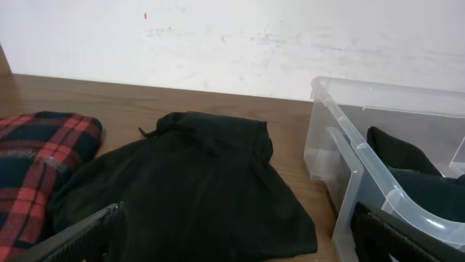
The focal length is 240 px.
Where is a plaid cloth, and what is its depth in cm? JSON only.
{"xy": [49, 139], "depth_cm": 31.9}
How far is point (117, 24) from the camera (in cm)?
55.2
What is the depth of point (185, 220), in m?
0.241
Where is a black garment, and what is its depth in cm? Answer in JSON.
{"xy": [215, 209], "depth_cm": 25.5}
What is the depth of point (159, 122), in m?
0.429
